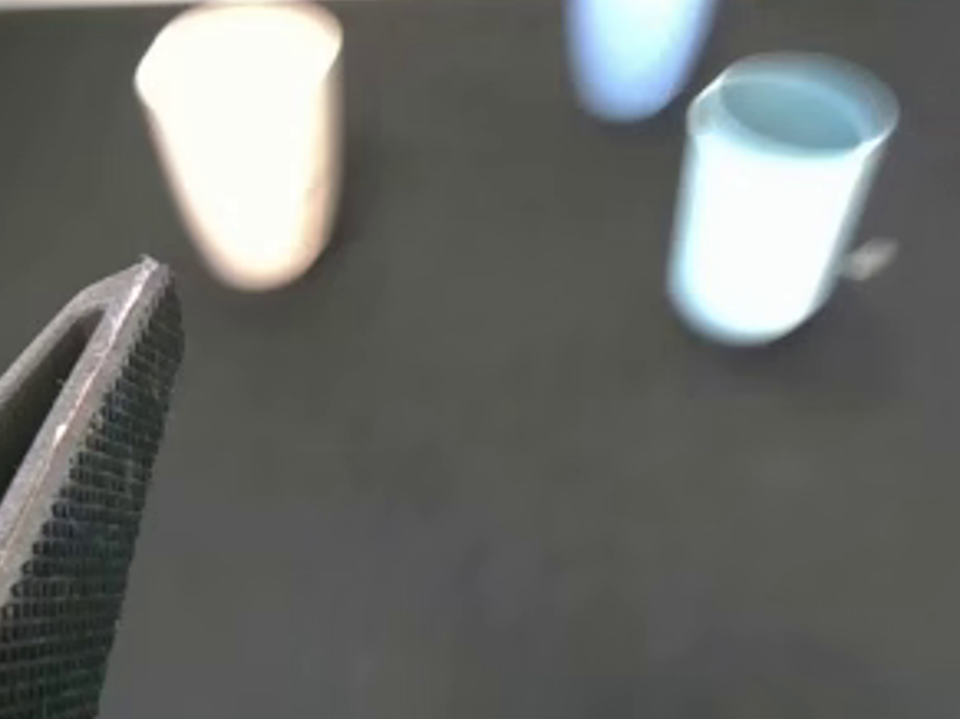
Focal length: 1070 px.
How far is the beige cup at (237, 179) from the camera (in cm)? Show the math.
Physical span ~ 12.5 cm
Opposite edges: (237, 4), (237, 285)
Span in pixels = 285 - 4 = 281 px
Distance from the camera = focal length * physical span / span in pixels = 1070 * 12.5 / 281 = 47.6 cm
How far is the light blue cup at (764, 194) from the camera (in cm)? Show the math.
Physical span ~ 7.2 cm
Opposite edges: (686, 165), (852, 228)
Span in pixels = sqrt((852 - 686)**2 + (228 - 165)**2) = 178 px
Distance from the camera = focal length * physical span / span in pixels = 1070 * 7.2 / 178 = 43.3 cm
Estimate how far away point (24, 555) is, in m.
0.09
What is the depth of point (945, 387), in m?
0.45
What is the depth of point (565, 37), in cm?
66.0
